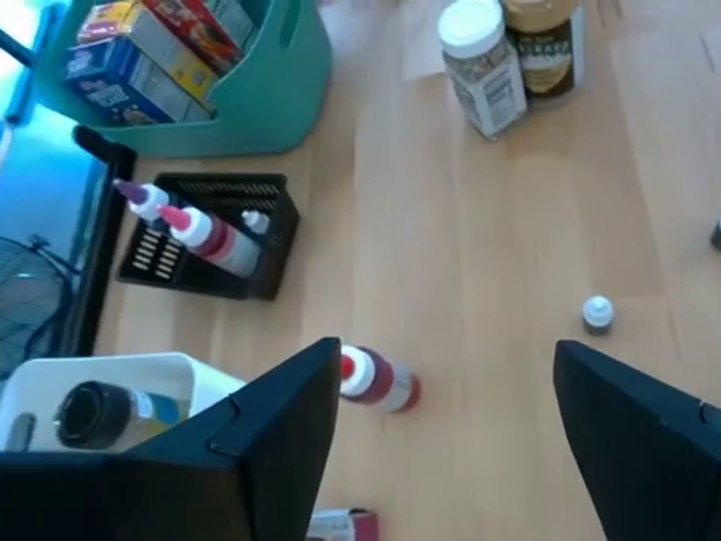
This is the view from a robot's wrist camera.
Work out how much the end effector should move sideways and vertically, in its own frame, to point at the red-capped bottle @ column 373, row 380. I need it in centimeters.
Left 2.7 centimeters, down 10.3 centimeters
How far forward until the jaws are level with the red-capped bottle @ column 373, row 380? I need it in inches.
Approx. 6.1 inches
